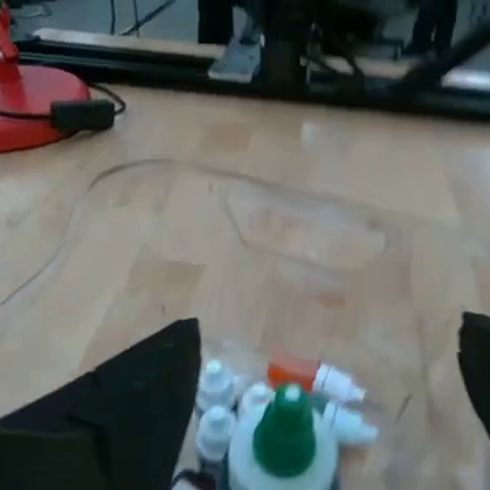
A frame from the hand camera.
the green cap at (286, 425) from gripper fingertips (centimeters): 6
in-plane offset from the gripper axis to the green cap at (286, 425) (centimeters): left 1 / down 5
